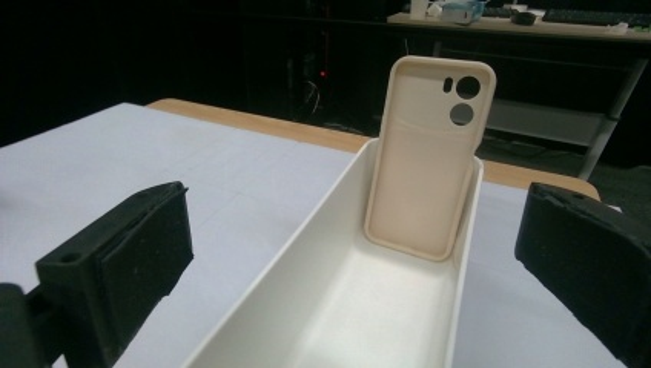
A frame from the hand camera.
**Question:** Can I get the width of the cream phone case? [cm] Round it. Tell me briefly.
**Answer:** 8cm or so.

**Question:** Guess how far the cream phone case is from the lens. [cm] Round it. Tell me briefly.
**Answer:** Close to 27cm.

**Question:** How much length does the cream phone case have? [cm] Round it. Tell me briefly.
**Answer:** Maybe 17cm.

